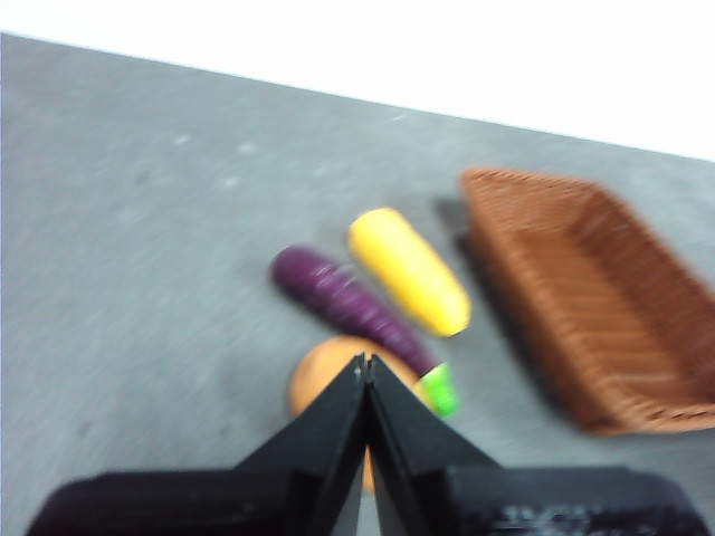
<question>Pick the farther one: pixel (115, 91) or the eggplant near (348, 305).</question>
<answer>Pixel (115, 91).</answer>
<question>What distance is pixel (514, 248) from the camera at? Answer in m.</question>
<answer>0.412 metres.</answer>
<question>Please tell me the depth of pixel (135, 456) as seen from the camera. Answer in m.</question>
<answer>0.268 metres.</answer>
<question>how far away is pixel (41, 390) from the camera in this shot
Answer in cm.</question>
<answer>28.1 centimetres.</answer>
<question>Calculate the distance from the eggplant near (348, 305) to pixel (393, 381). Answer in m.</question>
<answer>0.239 metres.</answer>
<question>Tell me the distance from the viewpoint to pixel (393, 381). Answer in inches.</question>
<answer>4.4 inches.</answer>
